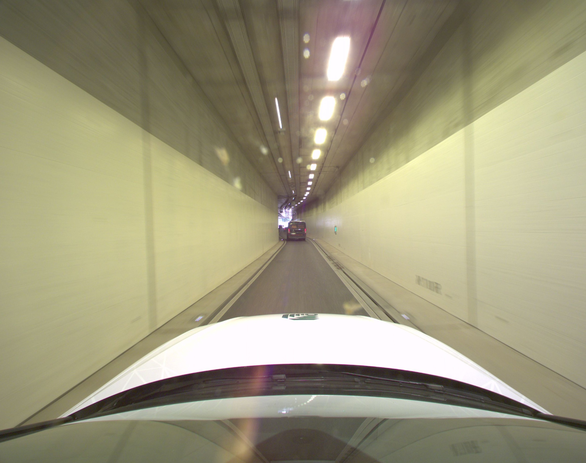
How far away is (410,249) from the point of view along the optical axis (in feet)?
16.8

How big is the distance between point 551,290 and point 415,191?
2.97 meters

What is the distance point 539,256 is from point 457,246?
1.22 metres

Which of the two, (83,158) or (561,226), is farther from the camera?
(83,158)

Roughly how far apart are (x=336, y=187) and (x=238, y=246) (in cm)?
907

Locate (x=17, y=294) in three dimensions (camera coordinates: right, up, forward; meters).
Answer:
(-2.24, -0.50, 1.76)

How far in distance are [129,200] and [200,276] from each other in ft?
8.16

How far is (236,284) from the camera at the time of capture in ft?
20.3

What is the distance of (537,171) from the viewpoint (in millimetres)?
2351

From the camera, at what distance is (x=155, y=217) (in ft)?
11.4

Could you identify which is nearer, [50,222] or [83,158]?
[50,222]

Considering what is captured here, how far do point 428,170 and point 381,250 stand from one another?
324 centimetres

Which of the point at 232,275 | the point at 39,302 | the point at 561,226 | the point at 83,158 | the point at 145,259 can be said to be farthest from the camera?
the point at 232,275

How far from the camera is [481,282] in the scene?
3.11m

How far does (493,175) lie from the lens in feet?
9.44

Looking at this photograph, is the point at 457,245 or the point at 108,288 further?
the point at 457,245

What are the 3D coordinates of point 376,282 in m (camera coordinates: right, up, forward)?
(2.25, -1.47, 6.24)

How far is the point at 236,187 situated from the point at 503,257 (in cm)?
741

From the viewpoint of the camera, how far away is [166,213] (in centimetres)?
377

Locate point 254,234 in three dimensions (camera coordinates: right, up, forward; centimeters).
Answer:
(-214, -23, 1101)

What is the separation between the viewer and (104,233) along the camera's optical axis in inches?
102

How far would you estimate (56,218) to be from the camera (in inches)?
81.4

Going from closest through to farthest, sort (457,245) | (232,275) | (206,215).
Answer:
(457,245) → (206,215) → (232,275)
